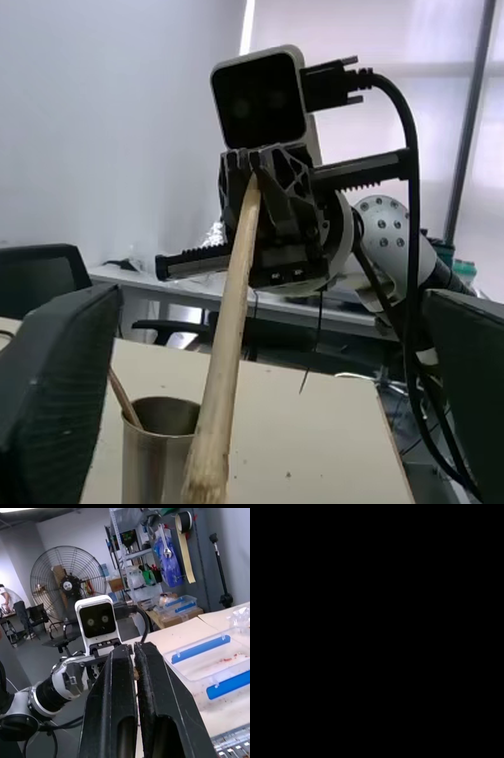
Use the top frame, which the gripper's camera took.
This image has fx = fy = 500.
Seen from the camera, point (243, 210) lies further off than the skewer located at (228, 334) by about 8 centimeters.
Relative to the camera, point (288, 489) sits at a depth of 42 centimeters.
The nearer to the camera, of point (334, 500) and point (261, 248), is point (261, 248).
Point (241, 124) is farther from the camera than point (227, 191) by 4 centimeters.
